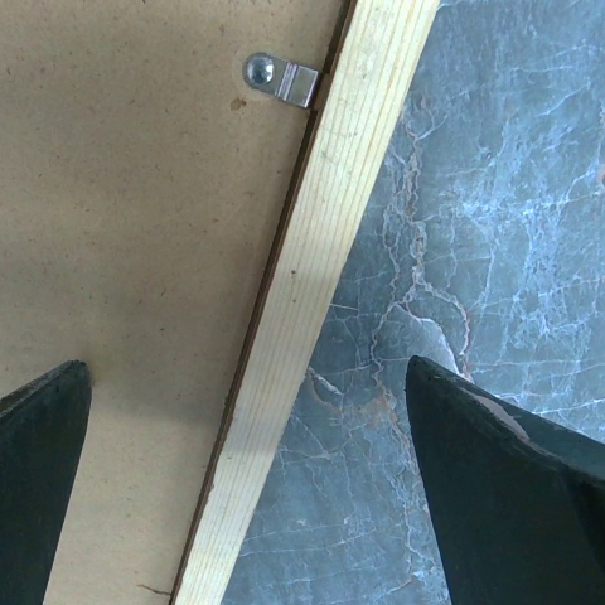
tool tip to the metal clip near (276, 76), distance please
(Unit: inches)
3.0 inches
